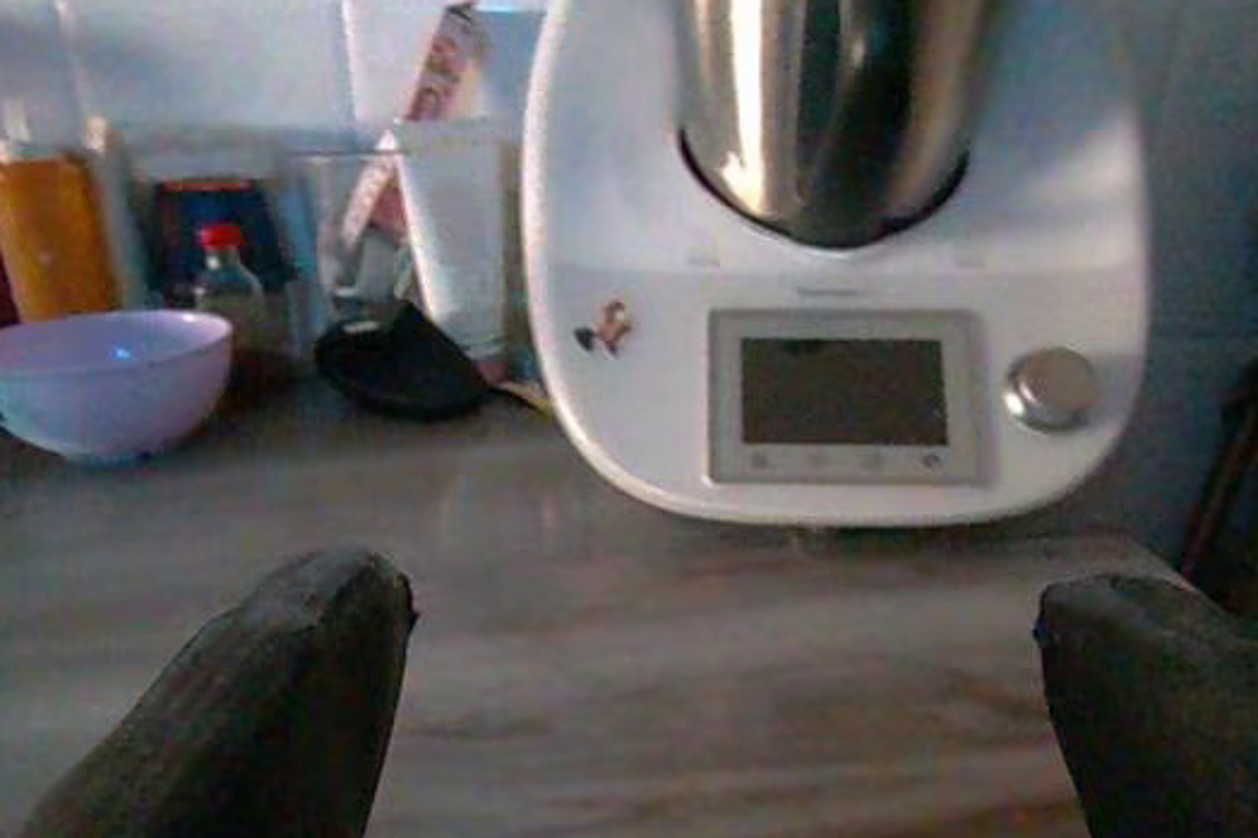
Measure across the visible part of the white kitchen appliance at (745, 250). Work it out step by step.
Actual size ≈ 27.8 cm
Edge pixels: (526, 250), (1146, 250)
Apparent size = 1146 - 526 = 620 px
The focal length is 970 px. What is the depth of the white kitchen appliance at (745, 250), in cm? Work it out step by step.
Depth = focal length * actual size / apparent size = 970 * 27.8 / 620 = 43.5 cm
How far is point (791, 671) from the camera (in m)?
0.34
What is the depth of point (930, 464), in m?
0.40
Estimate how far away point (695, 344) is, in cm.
42.6
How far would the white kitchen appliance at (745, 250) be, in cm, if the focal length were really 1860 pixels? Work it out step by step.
Depth = focal length * actual size / apparent size = 1860 * 27.8 / 620 = 83.4 cm
